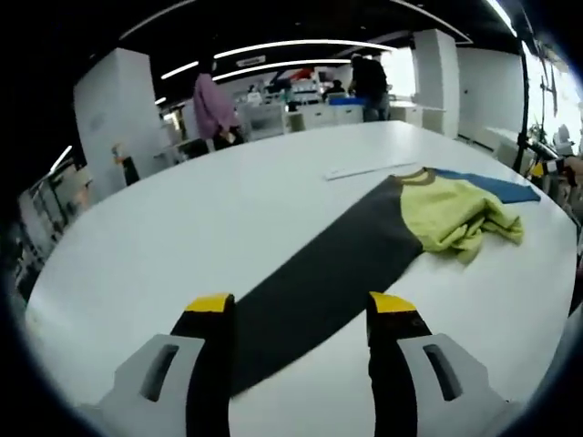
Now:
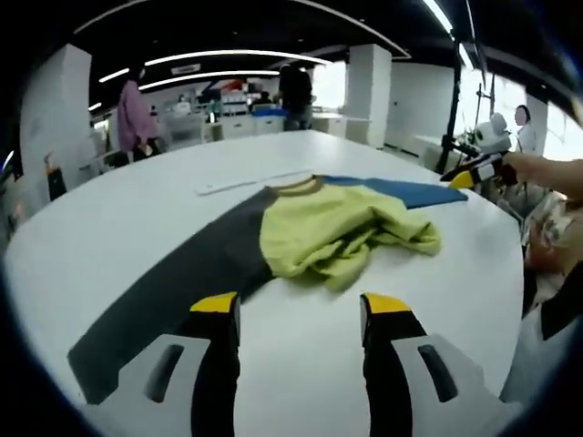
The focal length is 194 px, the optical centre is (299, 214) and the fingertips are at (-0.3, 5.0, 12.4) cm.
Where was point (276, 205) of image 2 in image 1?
[405, 192]
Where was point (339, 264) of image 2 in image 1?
[466, 242]
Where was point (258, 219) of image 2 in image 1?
[397, 203]
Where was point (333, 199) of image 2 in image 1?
[447, 190]
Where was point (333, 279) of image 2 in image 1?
[464, 254]
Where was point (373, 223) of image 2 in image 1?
[483, 212]
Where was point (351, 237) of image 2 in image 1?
[470, 222]
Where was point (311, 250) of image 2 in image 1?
[450, 230]
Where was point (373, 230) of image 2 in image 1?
[483, 218]
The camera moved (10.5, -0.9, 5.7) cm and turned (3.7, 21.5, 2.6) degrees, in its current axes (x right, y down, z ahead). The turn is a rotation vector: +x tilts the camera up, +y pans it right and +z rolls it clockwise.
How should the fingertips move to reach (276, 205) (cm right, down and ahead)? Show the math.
Same point in image 1: (405, 192)
Lens distortion: too large to triangulate
Depth ~ 32.4 cm
Right of the camera = (x - centre x) * depth / focal length = (276 - 299) * 32.4 / 194 = -3.8 cm
Down from the camera = (y - centre y) * depth / focal length = (205 - 214) * 32.4 / 194 = -1.5 cm
Offset = (right, down, depth) - fingertips = (-3.8, -1.5, 32.4) - (-0.3, 5.0, 12.4) = (-3.5, -6.5, 20.0) cm
Is that point where the fingertips would close? no
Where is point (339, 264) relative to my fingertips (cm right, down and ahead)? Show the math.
Same point in image 1: (466, 242)
Lens distortion: too large to triangulate
Depth ~ 20.1 cm
Right of the camera ~ 4.3 cm
Down from the camera ~ 5.3 cm
Offset = (right, down, depth) - fingertips = (4.3, 5.3, 20.1) - (-0.3, 5.0, 12.4) = (4.6, 0.3, 7.7) cm
Is that point where the fingertips would close? no
